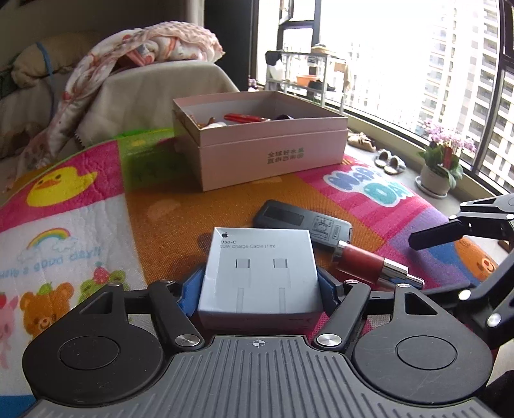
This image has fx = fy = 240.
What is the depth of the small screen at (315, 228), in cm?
21.1
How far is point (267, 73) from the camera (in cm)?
249.0
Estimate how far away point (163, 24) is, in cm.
38.0
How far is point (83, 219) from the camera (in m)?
0.205
